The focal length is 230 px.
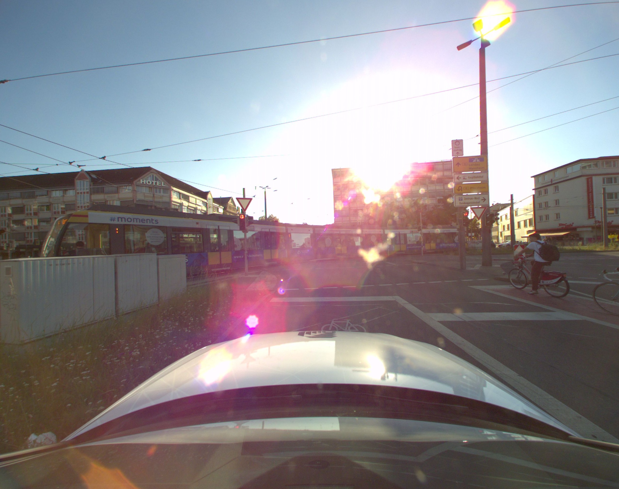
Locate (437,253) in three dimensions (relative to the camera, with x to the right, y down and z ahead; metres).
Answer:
(14.50, 1.20, 27.09)

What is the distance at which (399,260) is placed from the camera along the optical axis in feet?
62.1

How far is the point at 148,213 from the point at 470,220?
51.5 metres

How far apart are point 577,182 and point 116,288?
6772 centimetres

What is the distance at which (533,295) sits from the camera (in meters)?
6.45

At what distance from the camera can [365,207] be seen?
179 ft

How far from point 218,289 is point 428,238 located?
27.2m

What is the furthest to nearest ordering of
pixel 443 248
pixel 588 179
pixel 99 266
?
pixel 588 179 → pixel 443 248 → pixel 99 266

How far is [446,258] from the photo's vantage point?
64.4 ft

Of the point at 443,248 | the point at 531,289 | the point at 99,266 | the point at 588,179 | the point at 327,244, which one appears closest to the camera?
the point at 99,266

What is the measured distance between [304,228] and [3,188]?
81.3 metres

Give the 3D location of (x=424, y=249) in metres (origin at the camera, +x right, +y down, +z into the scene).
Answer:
(13.12, 0.74, 27.34)

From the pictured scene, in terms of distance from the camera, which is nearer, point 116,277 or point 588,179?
point 116,277

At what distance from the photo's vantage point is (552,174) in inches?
1931

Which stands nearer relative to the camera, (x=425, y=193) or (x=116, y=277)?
(x=116, y=277)

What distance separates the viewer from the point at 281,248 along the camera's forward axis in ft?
57.9

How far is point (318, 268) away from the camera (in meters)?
14.8

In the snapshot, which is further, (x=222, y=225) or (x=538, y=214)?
(x=538, y=214)

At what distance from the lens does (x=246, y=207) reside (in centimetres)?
1191

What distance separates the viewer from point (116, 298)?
13.6ft

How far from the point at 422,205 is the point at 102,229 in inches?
1985

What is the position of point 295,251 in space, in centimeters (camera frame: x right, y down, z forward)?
(-150, 69, 1881)

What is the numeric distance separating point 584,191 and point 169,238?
217 ft
